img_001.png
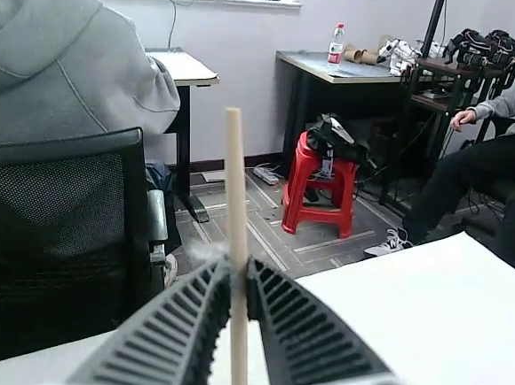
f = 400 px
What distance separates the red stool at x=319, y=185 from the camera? 7.0 feet.
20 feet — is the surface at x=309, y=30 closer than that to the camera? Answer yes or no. Yes.
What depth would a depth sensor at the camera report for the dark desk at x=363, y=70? 7.5 feet.
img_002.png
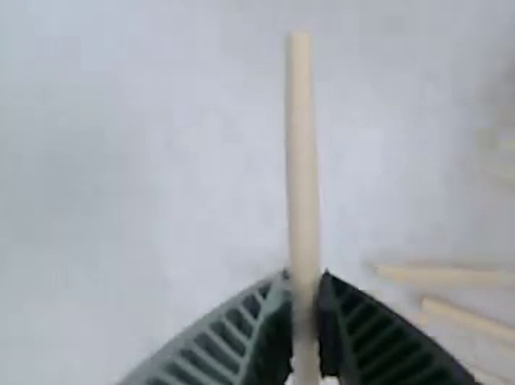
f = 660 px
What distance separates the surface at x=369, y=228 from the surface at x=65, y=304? 0.4 feet.
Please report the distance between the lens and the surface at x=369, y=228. 0.7 feet.
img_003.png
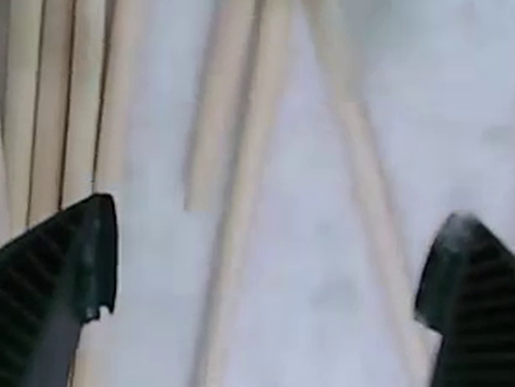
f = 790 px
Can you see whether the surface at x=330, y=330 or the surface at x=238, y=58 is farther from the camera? The surface at x=330, y=330.
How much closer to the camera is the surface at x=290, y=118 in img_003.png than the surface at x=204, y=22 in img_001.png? 6.6 feet.
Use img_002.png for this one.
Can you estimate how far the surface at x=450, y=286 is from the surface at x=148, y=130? 0.4 feet.
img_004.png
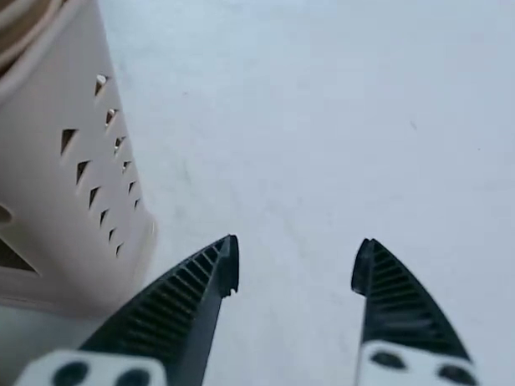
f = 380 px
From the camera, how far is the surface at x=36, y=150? 0.3 feet.
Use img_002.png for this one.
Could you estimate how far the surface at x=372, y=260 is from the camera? 0.7 feet.
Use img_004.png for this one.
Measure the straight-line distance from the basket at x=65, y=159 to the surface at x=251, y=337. 0.5 feet.
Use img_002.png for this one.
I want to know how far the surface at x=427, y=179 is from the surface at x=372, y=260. 0.1 feet.
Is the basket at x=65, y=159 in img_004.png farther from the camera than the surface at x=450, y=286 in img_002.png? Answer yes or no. No.
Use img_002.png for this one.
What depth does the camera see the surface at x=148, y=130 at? 0.7 feet.
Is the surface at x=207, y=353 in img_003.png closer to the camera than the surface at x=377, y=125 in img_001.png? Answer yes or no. Yes.
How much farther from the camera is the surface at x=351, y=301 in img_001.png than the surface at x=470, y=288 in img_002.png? 1.0 feet.
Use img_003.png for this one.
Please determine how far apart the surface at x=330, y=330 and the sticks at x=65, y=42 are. 0.3 feet.
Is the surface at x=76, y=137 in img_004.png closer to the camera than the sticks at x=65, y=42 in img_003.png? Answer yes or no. Yes.
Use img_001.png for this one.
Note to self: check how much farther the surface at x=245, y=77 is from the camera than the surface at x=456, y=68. 1.3 feet.
